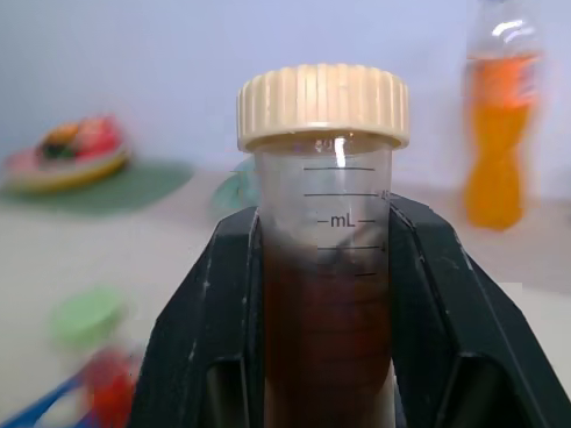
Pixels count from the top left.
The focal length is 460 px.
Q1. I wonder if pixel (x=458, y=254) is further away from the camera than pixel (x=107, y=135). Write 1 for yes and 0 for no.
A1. 0

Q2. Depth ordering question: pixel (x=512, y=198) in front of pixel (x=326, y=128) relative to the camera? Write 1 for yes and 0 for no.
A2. 0

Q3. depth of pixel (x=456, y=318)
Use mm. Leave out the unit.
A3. 63

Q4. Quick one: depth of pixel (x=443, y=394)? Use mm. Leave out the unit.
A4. 64

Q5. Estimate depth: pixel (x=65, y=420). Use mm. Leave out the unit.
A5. 265

